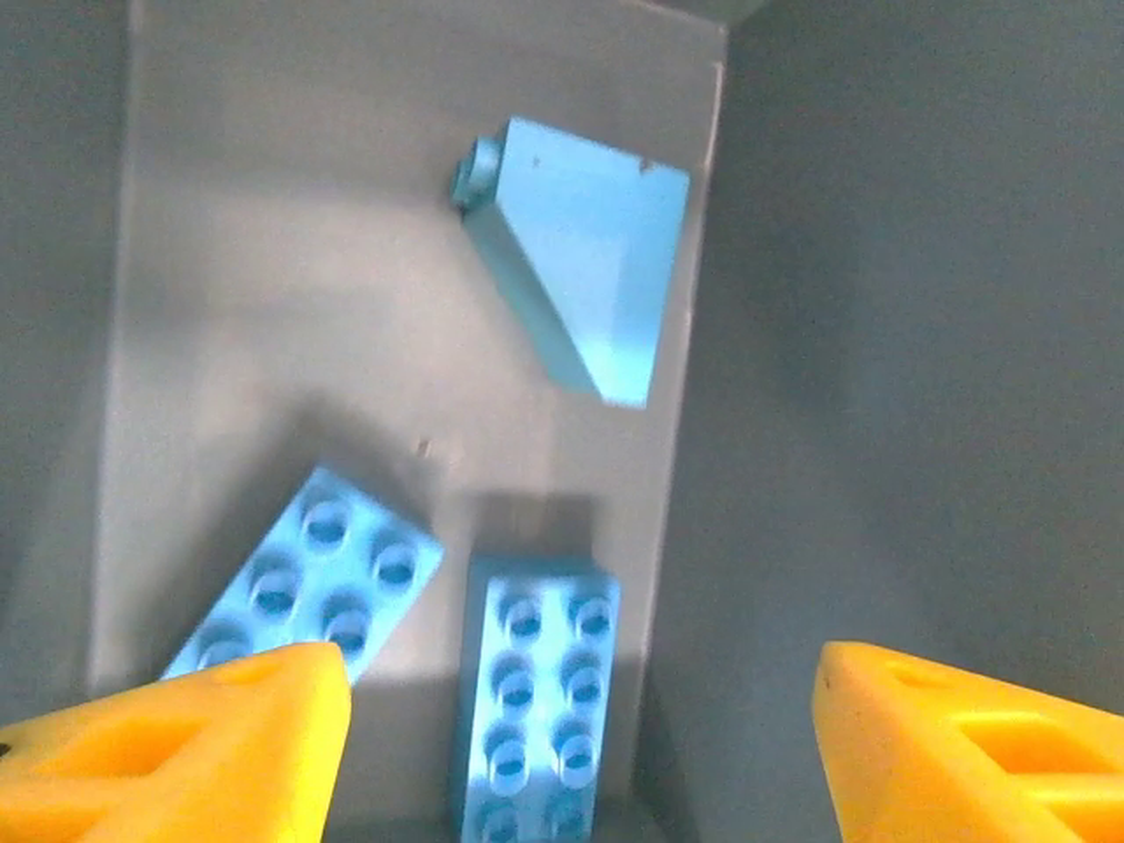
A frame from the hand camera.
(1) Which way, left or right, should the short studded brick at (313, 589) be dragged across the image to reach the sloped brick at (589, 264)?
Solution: right
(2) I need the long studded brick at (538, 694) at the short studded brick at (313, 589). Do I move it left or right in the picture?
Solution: left
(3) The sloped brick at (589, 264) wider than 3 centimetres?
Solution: yep
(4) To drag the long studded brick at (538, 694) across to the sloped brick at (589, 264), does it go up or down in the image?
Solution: up
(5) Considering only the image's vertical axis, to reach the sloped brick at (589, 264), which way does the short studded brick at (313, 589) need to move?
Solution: up
